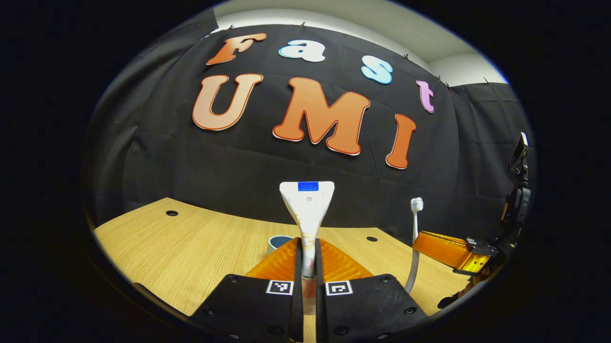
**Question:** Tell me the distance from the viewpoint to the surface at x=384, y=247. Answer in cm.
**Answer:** 57.6 cm

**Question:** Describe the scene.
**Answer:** A fisheye view shows a gripper with orange fingers holding a white, tube-like object with a blue patch over a table. To the right is a toothbrush near another orange-fingered gripper, and a cup is partly hidden behind the nearer gripper. Large colorful letters hang on a black curtain in the background.

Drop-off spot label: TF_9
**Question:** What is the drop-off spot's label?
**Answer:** TF_9

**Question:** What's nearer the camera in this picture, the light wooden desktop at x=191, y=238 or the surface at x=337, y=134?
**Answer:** the light wooden desktop at x=191, y=238

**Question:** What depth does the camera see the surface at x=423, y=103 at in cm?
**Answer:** 64.2 cm

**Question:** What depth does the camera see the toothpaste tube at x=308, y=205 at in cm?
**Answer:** 13.5 cm

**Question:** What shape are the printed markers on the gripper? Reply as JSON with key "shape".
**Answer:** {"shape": "square"}

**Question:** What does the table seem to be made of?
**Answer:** Light wood

